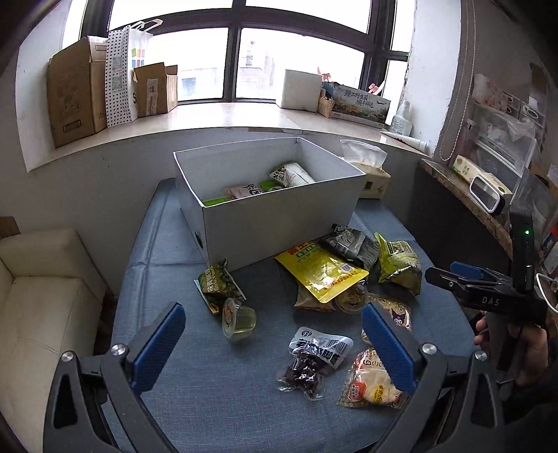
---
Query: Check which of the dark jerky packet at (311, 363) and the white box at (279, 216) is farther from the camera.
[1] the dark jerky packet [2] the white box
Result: 2
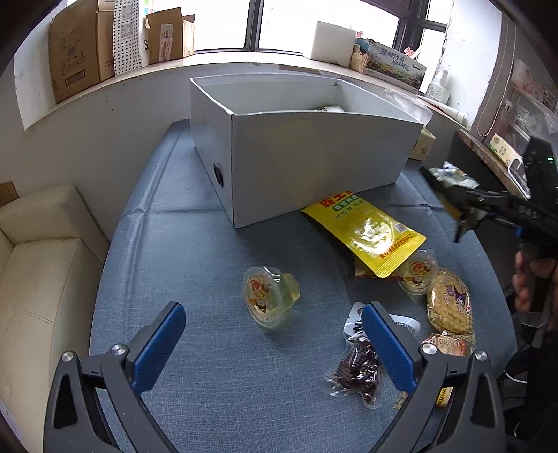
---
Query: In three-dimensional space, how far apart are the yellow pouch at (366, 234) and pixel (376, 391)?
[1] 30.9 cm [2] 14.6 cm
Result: 2
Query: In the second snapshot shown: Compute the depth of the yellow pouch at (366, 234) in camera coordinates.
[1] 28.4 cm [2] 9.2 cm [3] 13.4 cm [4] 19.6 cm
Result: 4
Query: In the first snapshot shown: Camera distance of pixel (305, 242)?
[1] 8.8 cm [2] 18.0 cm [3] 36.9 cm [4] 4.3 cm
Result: 3
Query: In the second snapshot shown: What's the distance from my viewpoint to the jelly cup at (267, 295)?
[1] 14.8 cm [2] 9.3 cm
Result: 1
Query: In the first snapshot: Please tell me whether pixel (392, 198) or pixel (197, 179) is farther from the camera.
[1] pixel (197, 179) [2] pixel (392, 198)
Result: 2
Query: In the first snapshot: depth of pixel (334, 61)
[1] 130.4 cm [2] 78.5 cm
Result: 2
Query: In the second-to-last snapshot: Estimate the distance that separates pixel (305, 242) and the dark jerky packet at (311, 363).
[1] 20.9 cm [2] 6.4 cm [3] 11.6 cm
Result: 1
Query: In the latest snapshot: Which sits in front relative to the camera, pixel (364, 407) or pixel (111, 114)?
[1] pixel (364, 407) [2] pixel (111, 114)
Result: 1
